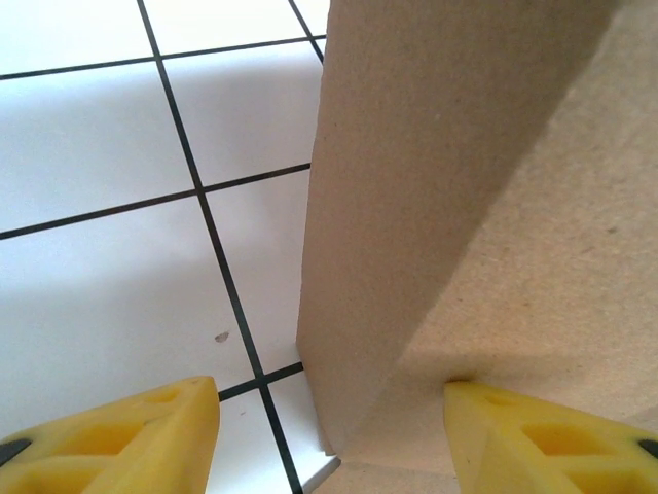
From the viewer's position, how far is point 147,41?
24.9cm

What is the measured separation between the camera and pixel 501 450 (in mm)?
67

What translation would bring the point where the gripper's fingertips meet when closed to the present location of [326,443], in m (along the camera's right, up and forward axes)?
(-0.002, -0.044, 0.070)

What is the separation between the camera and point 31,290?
0.172 meters

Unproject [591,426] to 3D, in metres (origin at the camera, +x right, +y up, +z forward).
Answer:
(0.045, -0.030, 0.068)

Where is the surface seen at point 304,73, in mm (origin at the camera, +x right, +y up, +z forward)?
(-14, 112, 257)

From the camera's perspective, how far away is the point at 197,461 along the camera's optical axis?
8.1 centimetres

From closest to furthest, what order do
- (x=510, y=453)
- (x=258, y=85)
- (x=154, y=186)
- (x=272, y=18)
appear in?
(x=510, y=453) < (x=154, y=186) < (x=258, y=85) < (x=272, y=18)

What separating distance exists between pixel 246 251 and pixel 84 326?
7.5 cm

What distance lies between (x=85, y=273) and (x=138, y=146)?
0.074 metres

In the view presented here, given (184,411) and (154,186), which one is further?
(154,186)

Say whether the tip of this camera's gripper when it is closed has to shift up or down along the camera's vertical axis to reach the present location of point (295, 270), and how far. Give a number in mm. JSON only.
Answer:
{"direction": "up", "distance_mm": 24}

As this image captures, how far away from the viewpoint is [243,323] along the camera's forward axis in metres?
0.181

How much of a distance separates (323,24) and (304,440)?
0.263 metres

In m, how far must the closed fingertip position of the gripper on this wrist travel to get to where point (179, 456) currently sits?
0.036

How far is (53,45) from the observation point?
23.6cm

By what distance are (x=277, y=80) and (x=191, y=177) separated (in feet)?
0.287

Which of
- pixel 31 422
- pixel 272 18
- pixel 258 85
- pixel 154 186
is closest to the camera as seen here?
pixel 31 422

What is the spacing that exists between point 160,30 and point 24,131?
0.105m

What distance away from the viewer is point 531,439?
0.065 metres

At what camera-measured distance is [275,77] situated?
0.827ft

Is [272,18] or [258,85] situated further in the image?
[272,18]

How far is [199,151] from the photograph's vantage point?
8.59 inches

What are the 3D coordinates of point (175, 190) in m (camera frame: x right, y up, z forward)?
(-0.077, 0.030, 0.205)

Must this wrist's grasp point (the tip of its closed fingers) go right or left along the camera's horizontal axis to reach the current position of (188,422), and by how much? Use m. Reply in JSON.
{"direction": "left", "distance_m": 0.027}

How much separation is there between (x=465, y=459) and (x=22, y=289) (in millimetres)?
184

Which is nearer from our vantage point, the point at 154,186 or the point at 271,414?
the point at 271,414
